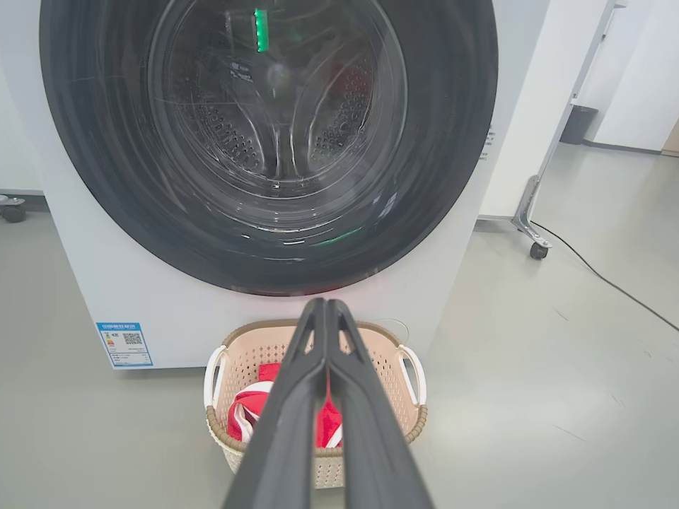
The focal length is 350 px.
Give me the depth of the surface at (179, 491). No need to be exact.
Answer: Approximately 16 inches
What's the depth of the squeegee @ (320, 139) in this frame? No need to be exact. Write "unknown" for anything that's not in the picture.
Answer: unknown
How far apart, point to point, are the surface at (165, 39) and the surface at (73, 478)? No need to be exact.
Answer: Approximately 20 inches
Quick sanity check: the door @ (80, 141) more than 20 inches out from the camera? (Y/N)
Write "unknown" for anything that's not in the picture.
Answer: N
